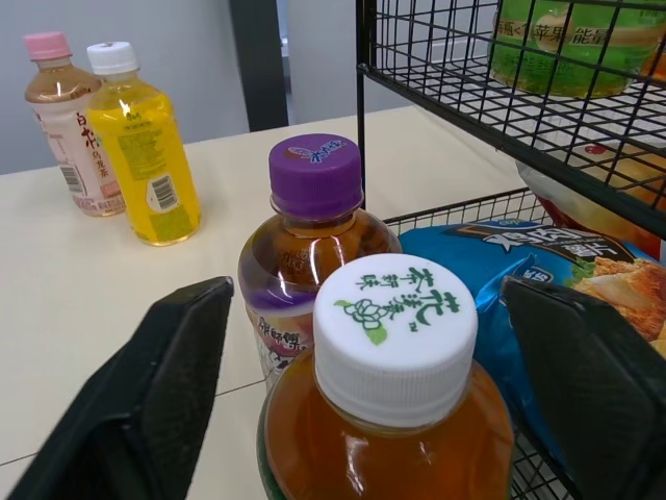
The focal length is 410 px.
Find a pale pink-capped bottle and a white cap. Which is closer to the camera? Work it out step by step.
Pale pink-capped bottle: pixel (69, 125), depth ≈ 33.9 cm
White cap: pixel (112, 58), depth ≈ 27.9 cm
Compare the depths: 27.9 < 33.9
Closer: white cap
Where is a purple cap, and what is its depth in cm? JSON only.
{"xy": [313, 208], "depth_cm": 12.3}
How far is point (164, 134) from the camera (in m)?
0.306
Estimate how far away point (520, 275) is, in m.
0.182
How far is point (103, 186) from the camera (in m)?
0.375
